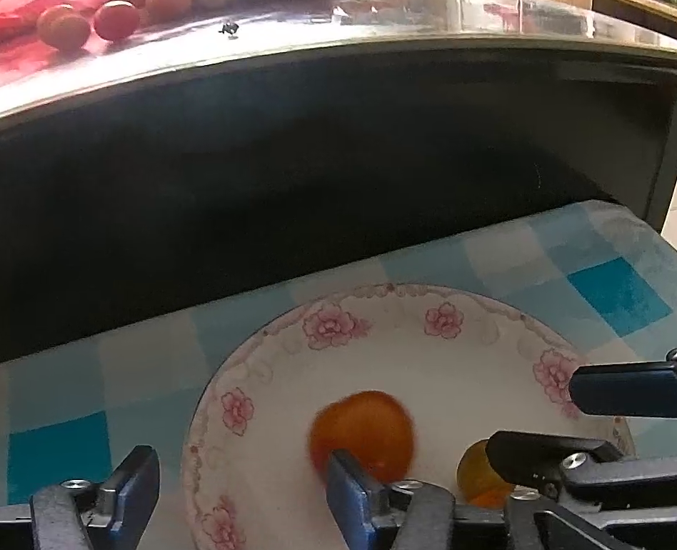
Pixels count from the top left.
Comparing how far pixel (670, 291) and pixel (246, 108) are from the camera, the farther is pixel (670, 291).
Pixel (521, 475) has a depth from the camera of 15.4 centimetres.
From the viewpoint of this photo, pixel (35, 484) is 20.1 centimetres away.
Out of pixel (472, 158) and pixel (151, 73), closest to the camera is pixel (151, 73).
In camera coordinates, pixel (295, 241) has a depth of 28.8 centimetres.
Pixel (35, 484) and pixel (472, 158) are 28.7 centimetres apart.
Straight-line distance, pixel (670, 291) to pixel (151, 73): 32.4 centimetres.
